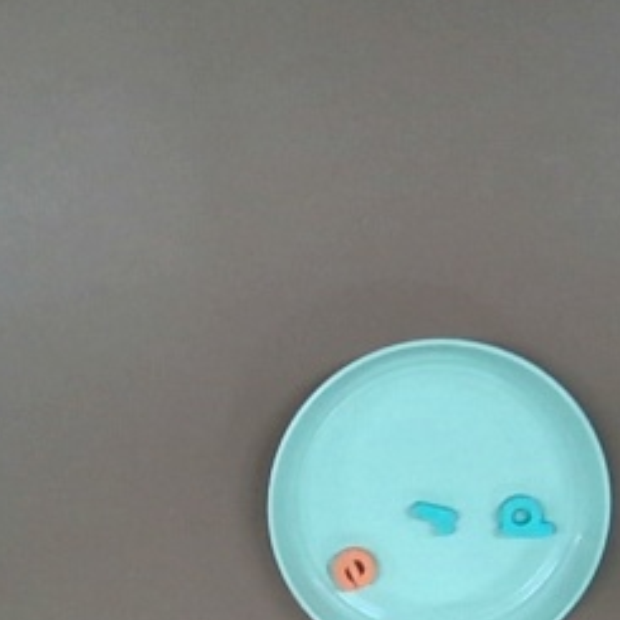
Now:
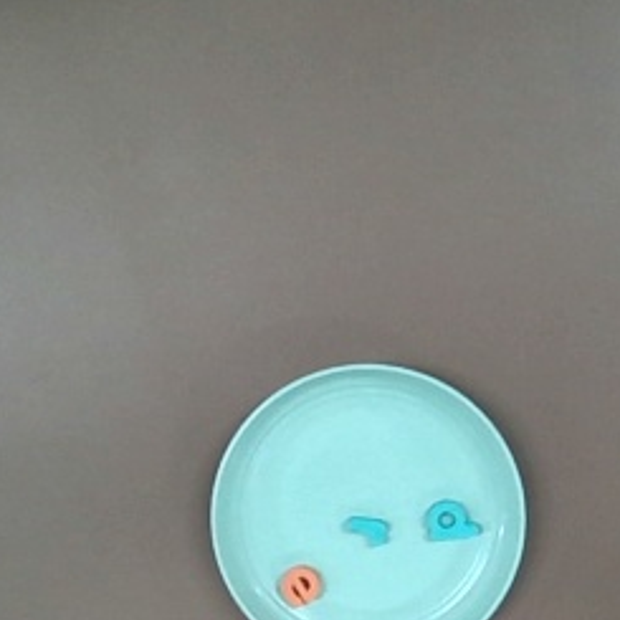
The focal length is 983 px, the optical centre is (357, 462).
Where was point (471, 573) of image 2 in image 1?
[540, 574]
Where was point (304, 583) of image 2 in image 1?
[359, 567]
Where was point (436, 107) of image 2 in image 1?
[571, 61]
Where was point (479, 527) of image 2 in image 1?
[554, 527]
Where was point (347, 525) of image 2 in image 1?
[413, 510]
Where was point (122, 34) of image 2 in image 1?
out of view
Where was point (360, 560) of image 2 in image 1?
[422, 549]
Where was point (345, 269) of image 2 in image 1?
[446, 230]
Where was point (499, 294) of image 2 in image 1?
[611, 278]
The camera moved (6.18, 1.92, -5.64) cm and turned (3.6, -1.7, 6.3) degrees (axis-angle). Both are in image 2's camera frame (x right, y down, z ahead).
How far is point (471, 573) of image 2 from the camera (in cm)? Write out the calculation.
Match in image 1: (540, 574)
Lens distortion: small
Without the rotation = (540, 574) rotated by (-3.6, 1.7, -6.3) degrees = (587, 615)
Parallax in x = 587 − 471 = 116 px
Pixels from centre = 587 − 357 = 230 px
Depth = (focal length × move right − pixels from centre × move ahead) ÷ parallax = (983 × 6.18 − 230 × (-5.64)) ÷ 116 = (6074.94 − (-1297.2)) ÷ 116 = 7372.14 ÷ 116 = 63.6 cm
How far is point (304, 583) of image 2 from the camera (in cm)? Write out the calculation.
Match in image 1: (359, 567)
Lens distortion: small
Without the rotation = (359, 567) rotated by (-3.6, 1.7, -6.3) degrees = (403, 627)
Parallax in x = 403 − 304 = 99 px
Pixels from centre = 403 − 357 = 46 px
Depth = (focal length × move right − pixels from centre × move ahead) ÷ parallax = (983 × 6.18 − 46 × (-5.64)) ÷ 99 = (6074.94 − (-259.44)) ÷ 99 = 6334.38 ÷ 99 = 64.0 cm
